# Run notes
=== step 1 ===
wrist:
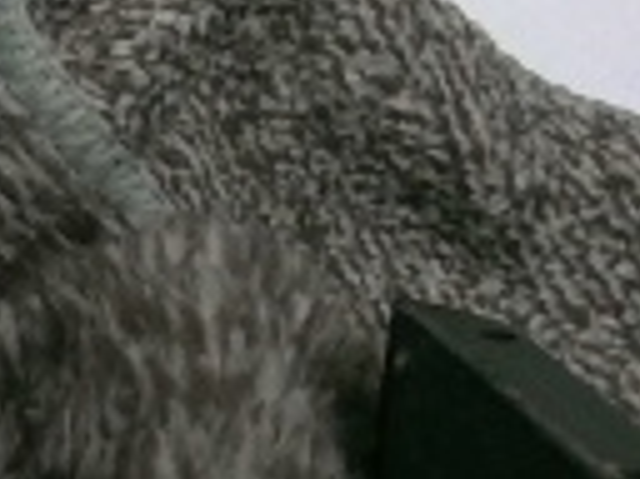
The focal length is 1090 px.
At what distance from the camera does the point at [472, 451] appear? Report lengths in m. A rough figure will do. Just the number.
0.08

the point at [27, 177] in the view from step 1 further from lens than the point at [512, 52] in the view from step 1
no

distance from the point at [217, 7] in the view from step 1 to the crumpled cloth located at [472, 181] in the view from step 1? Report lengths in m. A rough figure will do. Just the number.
0.03

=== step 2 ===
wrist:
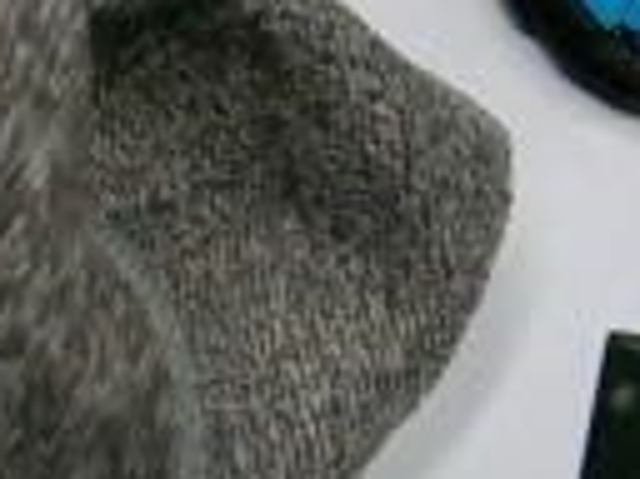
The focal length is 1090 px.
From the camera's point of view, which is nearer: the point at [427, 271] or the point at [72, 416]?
point at [72, 416]

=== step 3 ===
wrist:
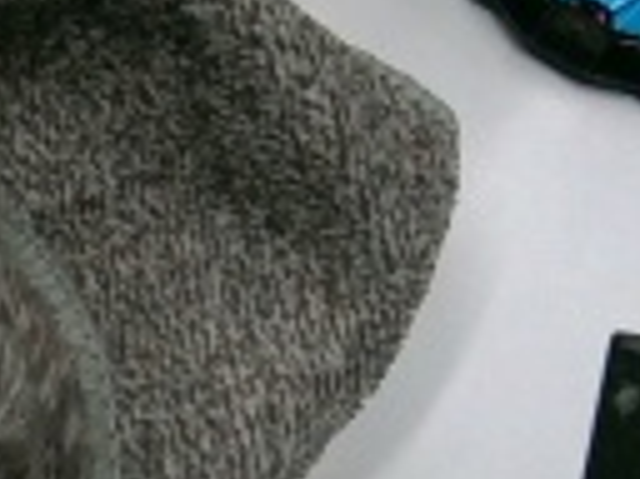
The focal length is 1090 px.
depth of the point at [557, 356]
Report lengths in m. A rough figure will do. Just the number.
0.21

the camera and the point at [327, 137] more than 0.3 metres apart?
no

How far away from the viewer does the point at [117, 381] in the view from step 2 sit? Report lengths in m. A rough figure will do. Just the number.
0.13

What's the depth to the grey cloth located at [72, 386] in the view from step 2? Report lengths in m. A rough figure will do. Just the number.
0.12

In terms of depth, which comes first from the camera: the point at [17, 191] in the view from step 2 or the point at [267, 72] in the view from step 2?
point at [17, 191] in the view from step 2

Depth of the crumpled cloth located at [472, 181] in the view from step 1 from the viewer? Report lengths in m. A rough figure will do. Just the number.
0.11

